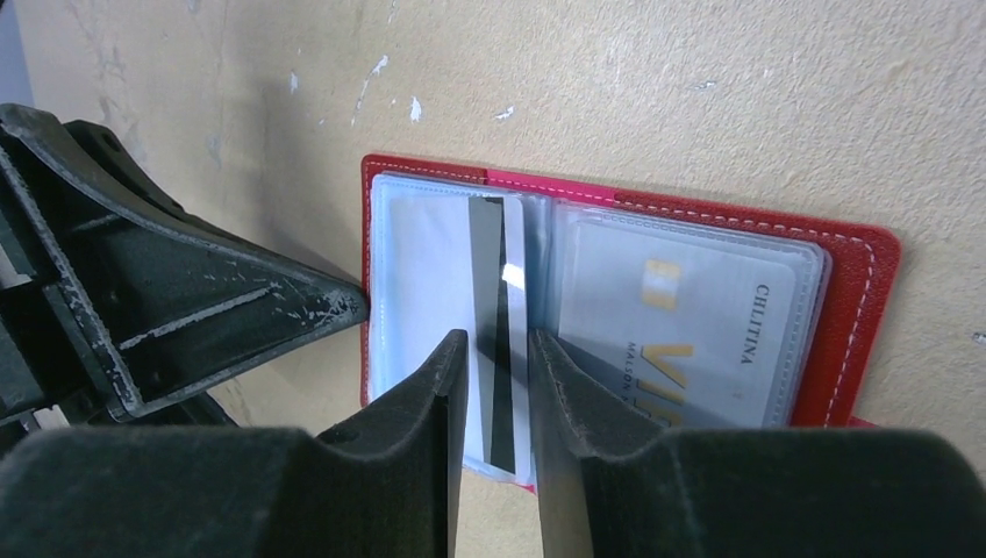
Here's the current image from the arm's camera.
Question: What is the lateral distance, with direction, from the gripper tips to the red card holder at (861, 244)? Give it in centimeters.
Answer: 7.2 right

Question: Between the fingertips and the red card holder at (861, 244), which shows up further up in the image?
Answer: the red card holder at (861, 244)

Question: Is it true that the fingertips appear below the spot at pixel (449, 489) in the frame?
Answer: no

